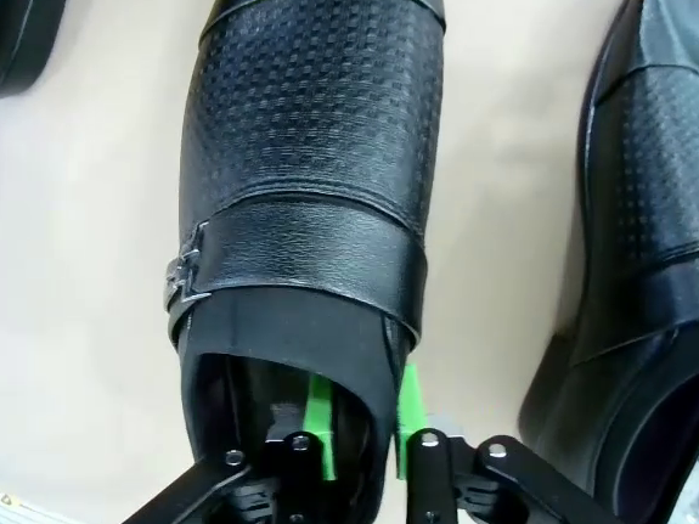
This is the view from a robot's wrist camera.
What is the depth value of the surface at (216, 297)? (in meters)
Approximately 0.102 m.
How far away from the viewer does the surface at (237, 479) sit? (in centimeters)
Approximately 8.9 cm.
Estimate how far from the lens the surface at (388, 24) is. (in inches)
Approximately 4.6 in.
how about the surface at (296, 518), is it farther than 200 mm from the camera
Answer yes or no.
No.
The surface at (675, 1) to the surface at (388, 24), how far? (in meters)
Approximately 0.128 m.
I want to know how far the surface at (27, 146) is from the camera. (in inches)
Approximately 6.6 in.
